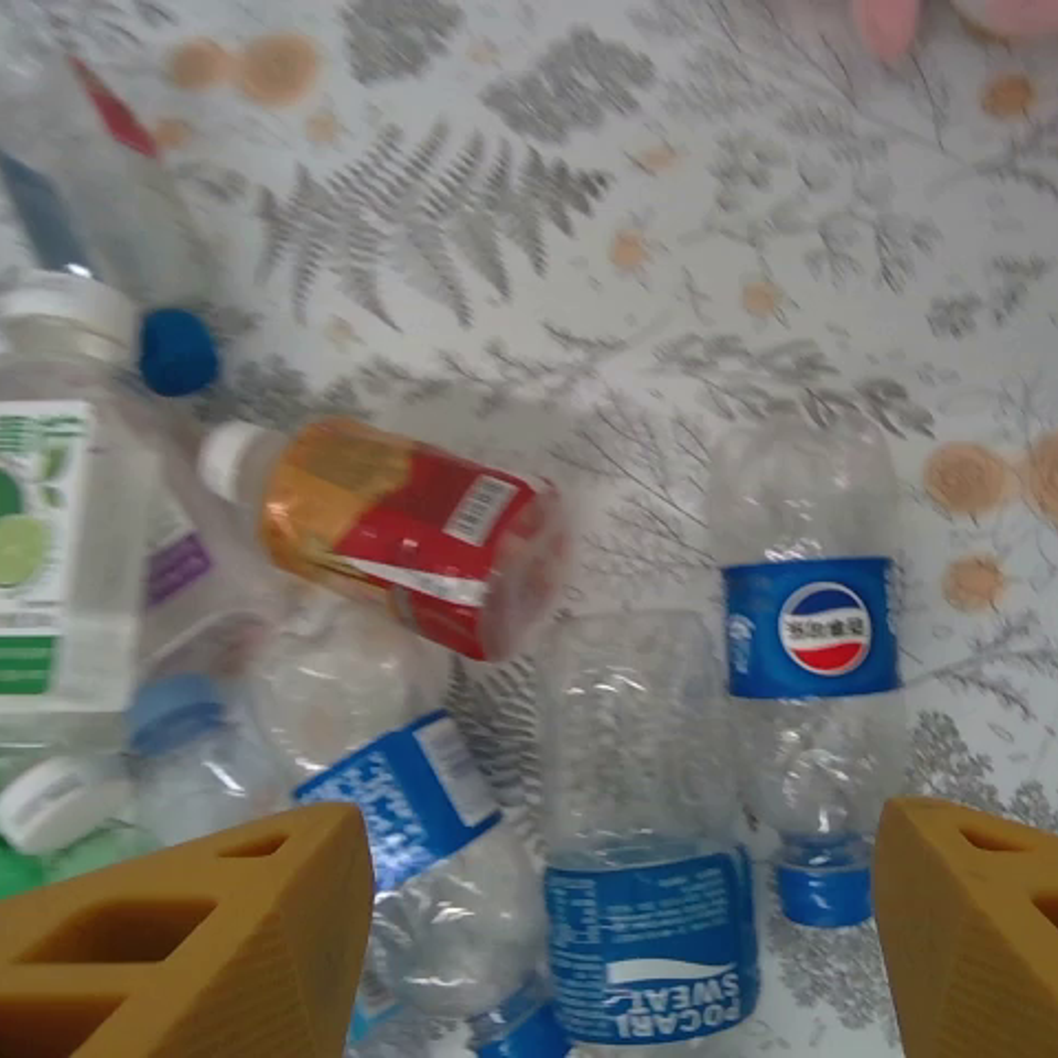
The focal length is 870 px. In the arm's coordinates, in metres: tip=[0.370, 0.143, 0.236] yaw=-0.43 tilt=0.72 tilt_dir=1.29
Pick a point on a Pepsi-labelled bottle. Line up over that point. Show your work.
Pepsi-labelled bottle: at (807, 596)
Where the gripper would land: (694, 785)
Error right in the image ≈ 0.034 m
Error up in the image ≈ 0.054 m
Image right, in the arm's axes = (cos(yaw), sin(yaw)) = (cos(-0.43), sin(-0.43)) = (0.909, -0.417)
Image up, in the arm's axes = (-sin(yaw), cos(yaw)) = (0.417, 0.909)
Move = error right · image right + error up · image up = 0.034 · (0.909, -0.417) + 0.054 · (0.417, 0.909) = (0.053, 0.035) m
Goal = tip + move = (0.370, 0.143) + (0.053, 0.035) = (0.423, 0.178) m
Distance to move = √(0.053² + 0.035²) = 0.064 m
Lined up before the move (within 0.02 m)? 0.064 ≥ 0.02, so no
